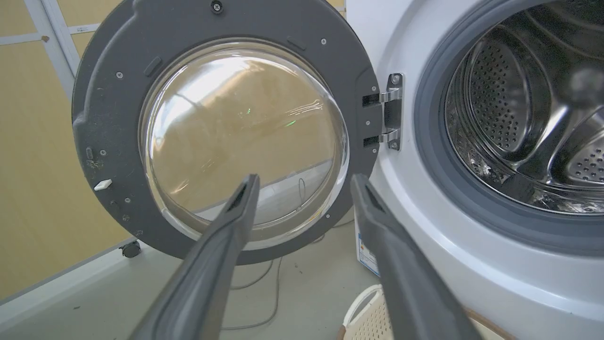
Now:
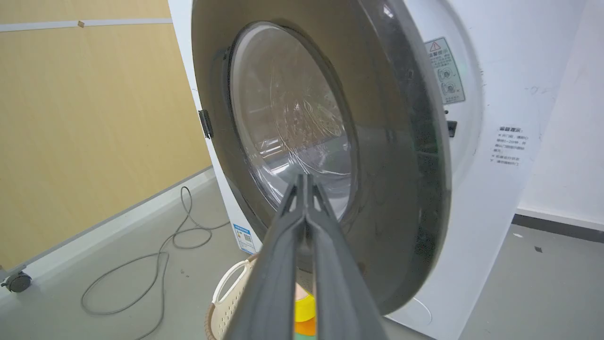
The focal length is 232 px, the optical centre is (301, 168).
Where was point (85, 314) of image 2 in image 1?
hidden
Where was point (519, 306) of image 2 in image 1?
out of view
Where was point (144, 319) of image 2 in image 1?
[259, 304]
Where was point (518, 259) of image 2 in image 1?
out of view
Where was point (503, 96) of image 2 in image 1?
out of view
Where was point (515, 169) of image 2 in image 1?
out of view
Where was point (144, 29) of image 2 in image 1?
hidden
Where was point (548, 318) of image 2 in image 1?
out of view
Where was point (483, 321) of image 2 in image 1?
out of view
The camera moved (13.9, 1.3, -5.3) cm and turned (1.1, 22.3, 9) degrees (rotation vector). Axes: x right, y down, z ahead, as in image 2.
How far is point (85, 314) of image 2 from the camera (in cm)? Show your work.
In image 1: hidden, so can't triangulate
Depth: about 62.8 cm
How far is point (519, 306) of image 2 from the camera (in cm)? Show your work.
In image 1: out of view, so can't triangulate
Depth: about 52.7 cm
